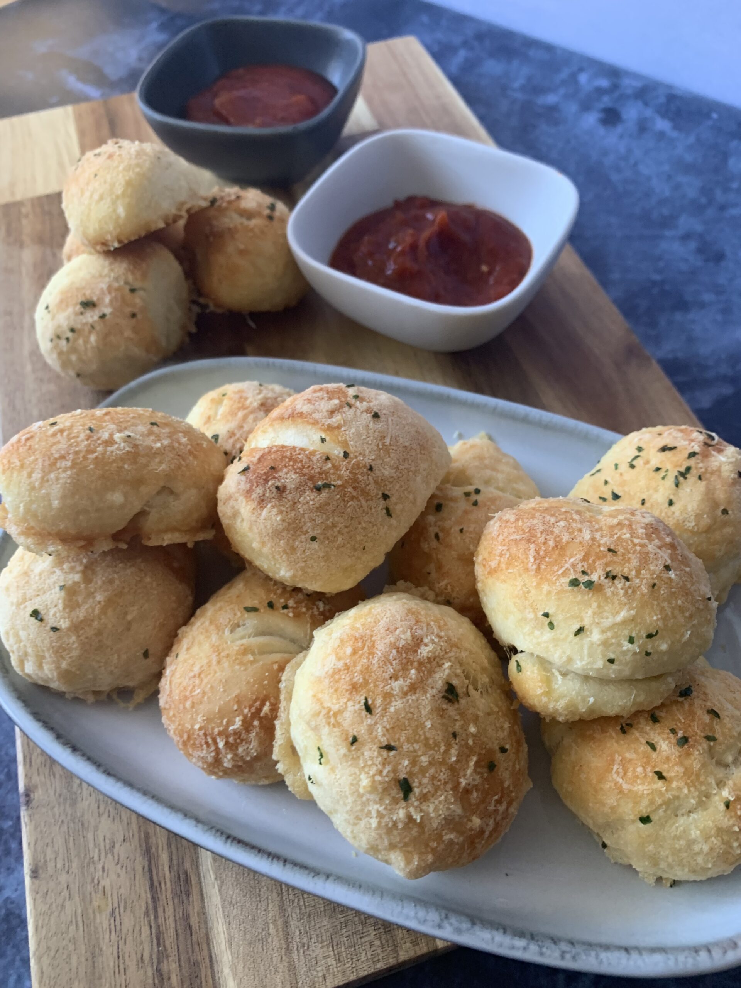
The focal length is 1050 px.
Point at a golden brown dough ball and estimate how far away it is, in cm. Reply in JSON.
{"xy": [408, 734], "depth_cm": 22.8}
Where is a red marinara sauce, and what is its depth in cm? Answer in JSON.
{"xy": [436, 251], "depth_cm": 33.4}
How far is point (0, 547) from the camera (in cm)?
28.4
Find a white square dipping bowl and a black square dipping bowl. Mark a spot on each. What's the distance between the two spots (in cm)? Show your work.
White square dipping bowl: at (442, 182), depth ≈ 36.2 cm
Black square dipping bowl: at (237, 52), depth ≈ 39.4 cm
Gap in the image plane ≈ 9.4 cm
Depth gap = 39.4 - 36.2 = 3.2 cm
Distance = √(gap in the image plane² + depth gap²) = √(9.4² + 3.2²) = 9.9 cm
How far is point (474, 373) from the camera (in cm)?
34.3
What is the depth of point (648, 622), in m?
0.228
